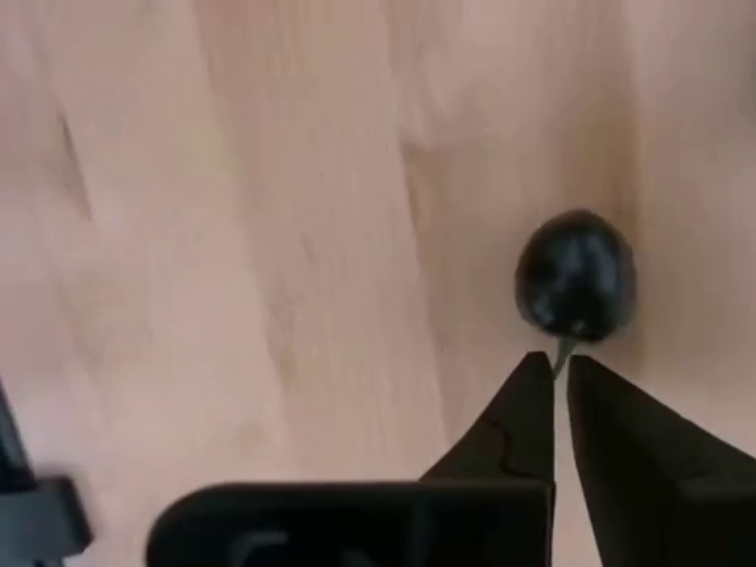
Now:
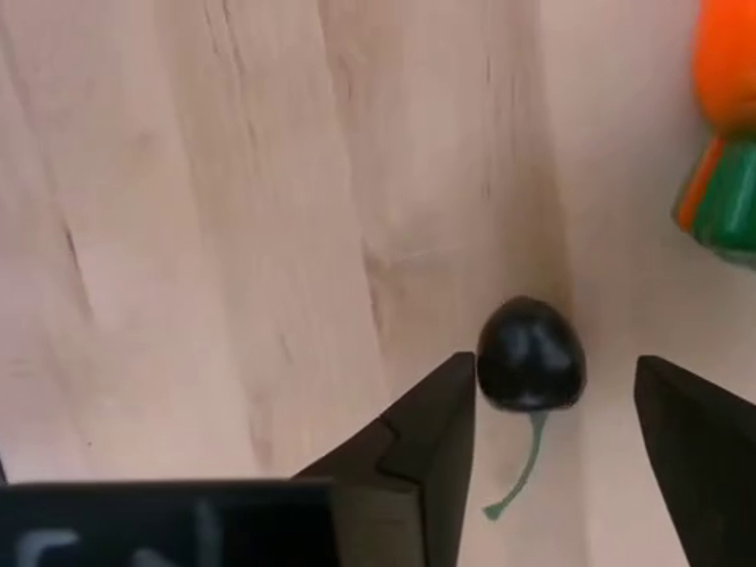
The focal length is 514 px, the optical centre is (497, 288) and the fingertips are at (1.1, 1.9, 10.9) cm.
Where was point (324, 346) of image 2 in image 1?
[353, 248]
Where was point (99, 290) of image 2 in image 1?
[99, 189]
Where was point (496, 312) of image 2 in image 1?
[545, 226]
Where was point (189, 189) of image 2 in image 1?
[199, 64]
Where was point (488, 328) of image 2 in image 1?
[536, 241]
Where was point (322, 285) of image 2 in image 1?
[352, 177]
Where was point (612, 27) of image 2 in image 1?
out of view
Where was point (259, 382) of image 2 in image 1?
[281, 297]
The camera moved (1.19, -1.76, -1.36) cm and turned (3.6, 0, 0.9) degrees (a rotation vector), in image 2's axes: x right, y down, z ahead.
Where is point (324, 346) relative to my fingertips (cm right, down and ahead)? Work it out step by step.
Same point in image 1: (353, 248)
Lens distortion: small
With the camera's turn undone = (353, 248) rotated by (-3.6, 0, -0.9) degrees = (353, 283)
Disparity in y = 283 - 346 = -63 px
Pixels from centre = 283 - 288 = -5 px
Depth = (focal length * move down - pixels from centre * move ahead) / disparity = (514 * (-1.76) - (-5) * (-1.36)) / (-63) = (-904.64 - 6.8) / (-63) = -911.44 / (-63) = 14.5 cm
Right of the camera = (x - centre x) * depth / focal length = (324 - 497) * 14.5 / 514 = -4.9 cm
Down from the camera = (y - centre y) * depth / focal length = (346 - 288) * 14.5 / 514 = 1.6 cm
Offset = (right, down, depth) - fingertips = (-4.9, 1.6, 14.5) - (1.1, 1.9, 10.9) = (-6.0, -0.3, 3.6) cm
Between the fingers? no
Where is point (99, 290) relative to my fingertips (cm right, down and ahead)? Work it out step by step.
Same point in image 1: (99, 189)
Lens distortion: small
With the camera's turn undone = (99, 189) rotated by (-3.6, 0, -0.9) degrees = (102, 228)
Disparity in y = 228 - 290 = -62 px
Pixels from centre = 228 - 288 = -60 px
Depth = (focal length * move down - pixels from centre * move ahead) / disparity = (514 * (-1.76) - (-60) * (-1.36)) / (-62) = (-904.64 - 81.6) / (-62) = -986.24 / (-62) = 15.9 cm
Right of the camera ≈ -12.5 cm
Down from the camera ≈ 0.1 cm
Offset = (right, down, depth) - fingertips = (-12.5, 0.1, 15.9) - (1.1, 1.9, 10.9) = (-13.6, -1.8, 5.0) cm
Between the fingers? no
